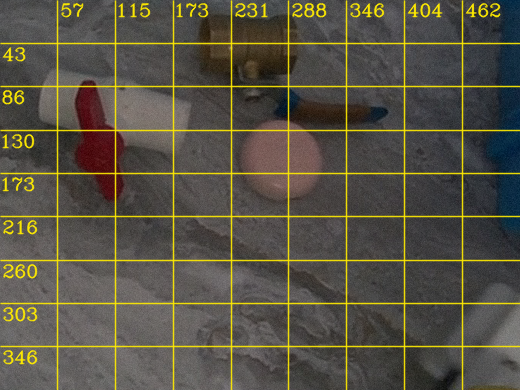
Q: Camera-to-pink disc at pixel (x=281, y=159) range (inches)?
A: 13.8 inches or so.
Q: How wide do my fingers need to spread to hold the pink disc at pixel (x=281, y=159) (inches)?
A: Around 1.9 inches, I'd say.
